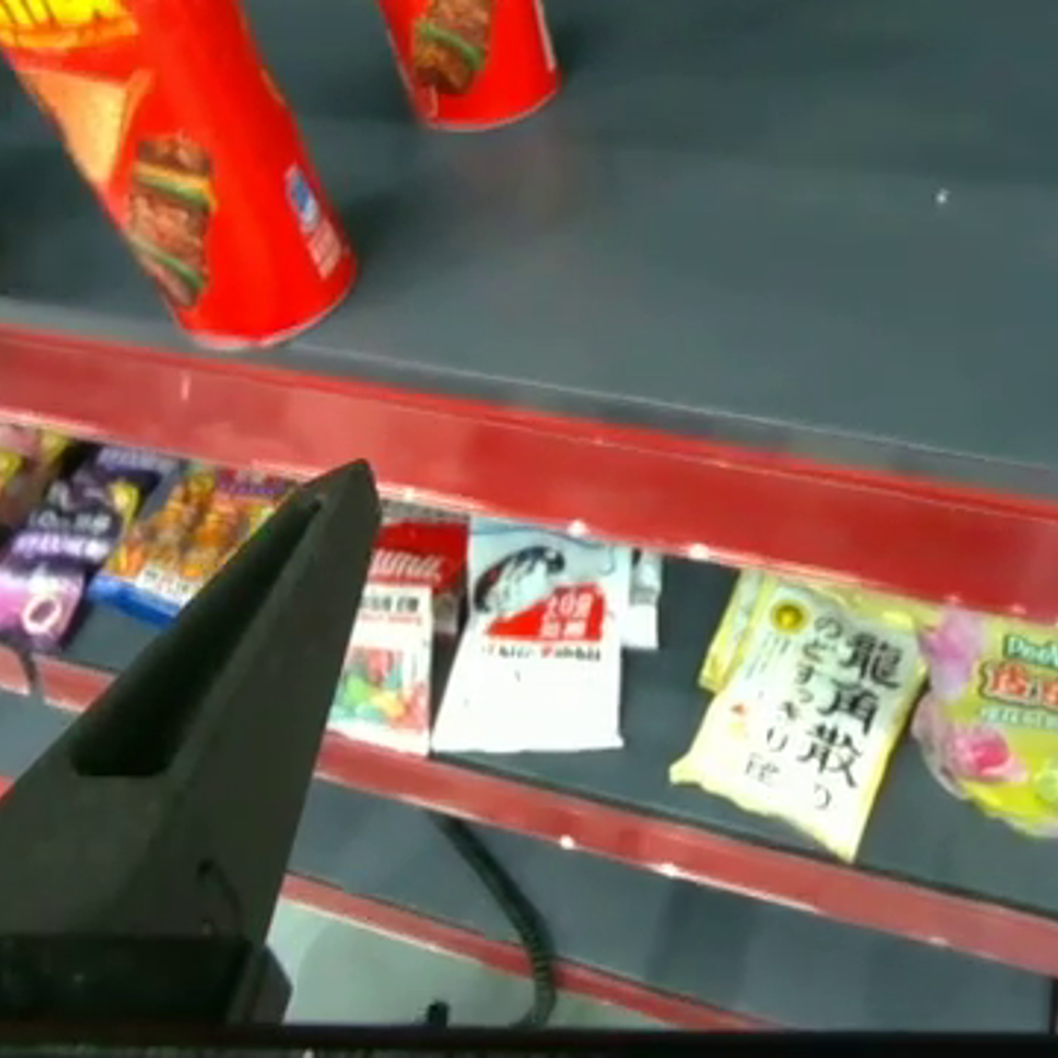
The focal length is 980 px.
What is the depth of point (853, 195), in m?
0.358
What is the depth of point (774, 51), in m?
0.427
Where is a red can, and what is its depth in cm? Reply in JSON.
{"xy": [139, 72], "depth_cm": 25.5}
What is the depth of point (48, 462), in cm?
86.9
